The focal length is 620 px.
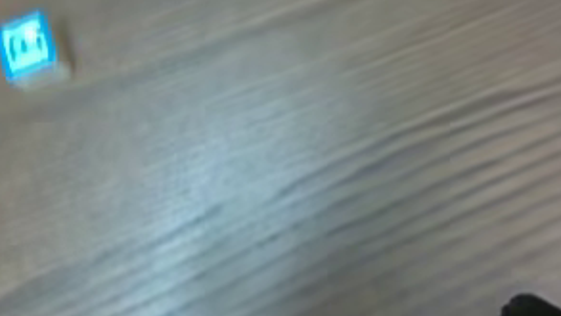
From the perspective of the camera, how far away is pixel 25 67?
0.321 m

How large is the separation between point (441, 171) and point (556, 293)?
8.0cm

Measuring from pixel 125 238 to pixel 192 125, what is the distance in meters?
0.072

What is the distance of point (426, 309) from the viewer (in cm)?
33.6

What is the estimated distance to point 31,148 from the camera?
0.345 m

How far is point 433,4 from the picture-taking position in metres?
0.355

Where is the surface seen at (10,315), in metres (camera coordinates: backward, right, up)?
(-0.334, -0.149, -0.087)

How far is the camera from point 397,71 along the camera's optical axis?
0.351 metres

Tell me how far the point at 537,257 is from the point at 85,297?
0.236 metres

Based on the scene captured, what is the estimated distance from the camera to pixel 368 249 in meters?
0.339

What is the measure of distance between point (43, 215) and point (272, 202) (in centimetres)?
12.9

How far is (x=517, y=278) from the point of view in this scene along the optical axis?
1.108 ft

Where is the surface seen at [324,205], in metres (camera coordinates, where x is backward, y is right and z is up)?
(-0.342, 0.022, -0.025)

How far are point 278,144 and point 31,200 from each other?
0.469 feet

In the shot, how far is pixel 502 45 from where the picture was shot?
0.353 metres

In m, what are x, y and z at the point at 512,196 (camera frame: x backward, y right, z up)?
(-0.343, 0.118, -0.019)

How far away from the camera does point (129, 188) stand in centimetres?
34.2

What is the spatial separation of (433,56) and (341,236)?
0.364 ft
